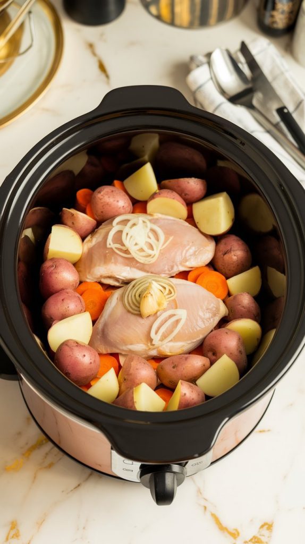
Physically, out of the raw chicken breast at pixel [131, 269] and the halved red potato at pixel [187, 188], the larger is the raw chicken breast.
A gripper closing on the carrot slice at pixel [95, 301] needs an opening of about 37 mm.
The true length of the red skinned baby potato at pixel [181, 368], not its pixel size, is 58 mm.
